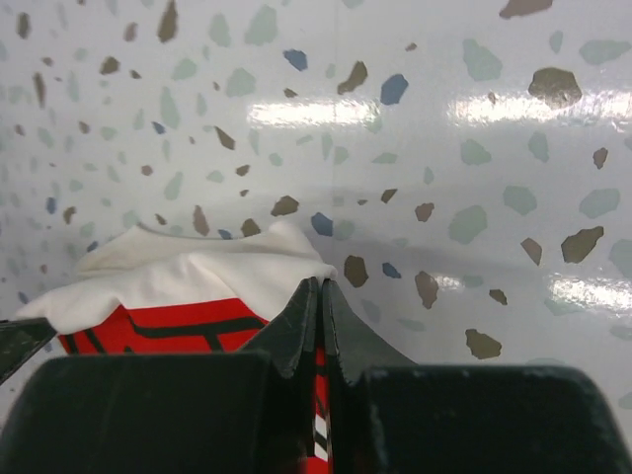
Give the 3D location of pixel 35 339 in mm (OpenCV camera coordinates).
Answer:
(-184, 61, 244)

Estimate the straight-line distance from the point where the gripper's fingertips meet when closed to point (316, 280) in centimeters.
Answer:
0.6

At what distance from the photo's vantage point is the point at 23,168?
324mm

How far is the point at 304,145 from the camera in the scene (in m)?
0.22

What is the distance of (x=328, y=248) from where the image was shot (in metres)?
0.23

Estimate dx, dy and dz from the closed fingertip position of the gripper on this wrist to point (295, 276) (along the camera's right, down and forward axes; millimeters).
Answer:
(-11, -3, 24)

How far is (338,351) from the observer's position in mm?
80

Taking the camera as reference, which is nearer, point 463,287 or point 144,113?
point 463,287

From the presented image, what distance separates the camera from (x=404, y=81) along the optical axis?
0.19 metres

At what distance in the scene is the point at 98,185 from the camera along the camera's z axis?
29.2cm

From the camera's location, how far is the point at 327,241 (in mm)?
227

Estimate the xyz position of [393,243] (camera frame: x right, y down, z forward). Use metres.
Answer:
(0.038, 0.000, 0.211)

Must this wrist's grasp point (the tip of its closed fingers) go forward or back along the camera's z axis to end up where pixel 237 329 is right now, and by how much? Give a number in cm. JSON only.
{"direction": "forward", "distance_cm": 4.6}

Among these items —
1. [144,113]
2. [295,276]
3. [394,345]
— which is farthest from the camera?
[144,113]

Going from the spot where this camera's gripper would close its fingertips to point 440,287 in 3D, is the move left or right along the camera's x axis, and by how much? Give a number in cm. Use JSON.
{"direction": "right", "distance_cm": 6.3}

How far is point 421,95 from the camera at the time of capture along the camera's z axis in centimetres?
18.9

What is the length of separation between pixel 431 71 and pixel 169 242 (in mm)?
199

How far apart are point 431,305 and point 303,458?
15.0 cm

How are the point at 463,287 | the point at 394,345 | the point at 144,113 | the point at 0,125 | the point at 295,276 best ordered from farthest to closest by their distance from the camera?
the point at 0,125 → the point at 144,113 → the point at 394,345 → the point at 463,287 → the point at 295,276

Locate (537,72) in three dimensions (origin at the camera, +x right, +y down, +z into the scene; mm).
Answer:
(93, -75, 168)

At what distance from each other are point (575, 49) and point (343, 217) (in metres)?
0.13

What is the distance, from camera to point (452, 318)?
20.7 cm

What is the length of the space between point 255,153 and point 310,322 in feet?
0.51

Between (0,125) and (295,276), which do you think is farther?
(0,125)

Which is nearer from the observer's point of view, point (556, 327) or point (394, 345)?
point (556, 327)

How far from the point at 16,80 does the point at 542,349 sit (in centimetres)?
41.0

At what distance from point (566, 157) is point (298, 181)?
13.4 cm
